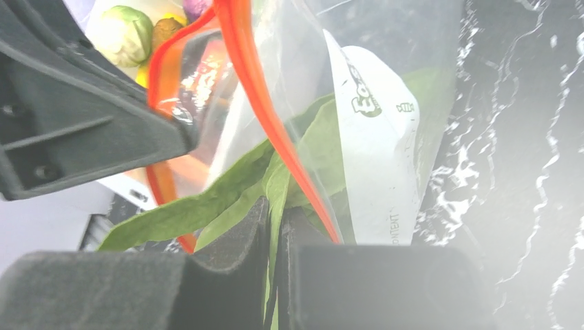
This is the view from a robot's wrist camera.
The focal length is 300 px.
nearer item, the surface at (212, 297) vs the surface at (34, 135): surface at (212, 297)
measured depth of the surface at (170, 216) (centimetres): 14.2
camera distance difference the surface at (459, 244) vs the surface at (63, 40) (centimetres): 13.4
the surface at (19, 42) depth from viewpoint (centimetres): 12.1
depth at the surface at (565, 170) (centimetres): 24.4
